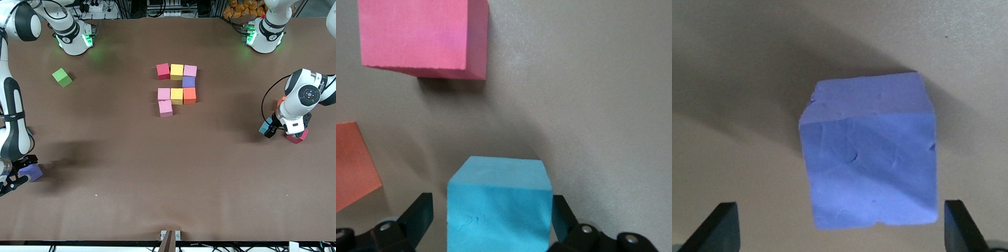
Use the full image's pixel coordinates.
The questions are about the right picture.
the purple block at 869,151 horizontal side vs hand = Right
